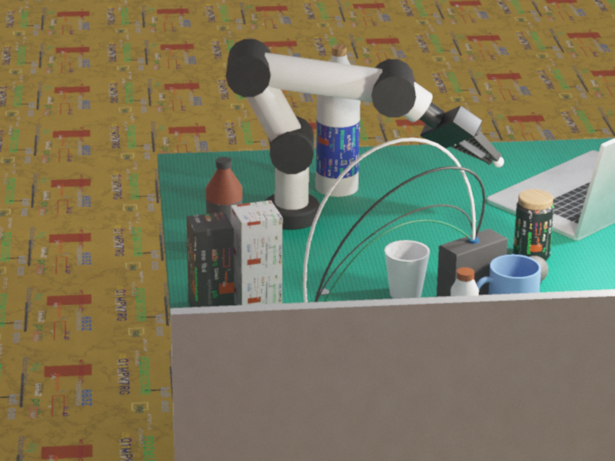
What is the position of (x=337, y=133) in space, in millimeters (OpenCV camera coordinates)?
(61, -196, 3834)

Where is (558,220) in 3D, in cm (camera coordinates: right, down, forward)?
(50.0, -1.9, 378.0)

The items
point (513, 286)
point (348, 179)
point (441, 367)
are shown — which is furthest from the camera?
point (348, 179)

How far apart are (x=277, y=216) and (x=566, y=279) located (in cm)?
59.2

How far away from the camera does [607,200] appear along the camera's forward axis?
3.726 meters

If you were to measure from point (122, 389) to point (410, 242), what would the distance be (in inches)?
43.42

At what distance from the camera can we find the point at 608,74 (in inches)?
241.17

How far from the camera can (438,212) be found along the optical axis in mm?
3836

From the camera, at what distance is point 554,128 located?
573.4 cm

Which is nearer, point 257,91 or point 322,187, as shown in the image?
point 257,91

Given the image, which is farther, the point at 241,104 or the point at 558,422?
the point at 241,104

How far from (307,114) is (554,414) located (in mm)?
2752

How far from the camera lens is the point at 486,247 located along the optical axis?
3.439m

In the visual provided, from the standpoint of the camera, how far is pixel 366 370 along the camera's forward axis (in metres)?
3.099

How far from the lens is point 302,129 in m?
3.710

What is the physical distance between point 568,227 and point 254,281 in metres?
0.706

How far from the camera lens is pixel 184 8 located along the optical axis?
21.782 feet
